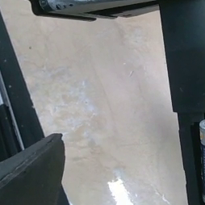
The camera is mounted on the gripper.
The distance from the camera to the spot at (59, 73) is 472 mm.
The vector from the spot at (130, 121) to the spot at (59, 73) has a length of 138 mm.
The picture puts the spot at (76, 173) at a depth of 399 mm.
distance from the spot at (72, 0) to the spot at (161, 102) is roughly 277 mm
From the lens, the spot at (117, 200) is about 365 mm away.
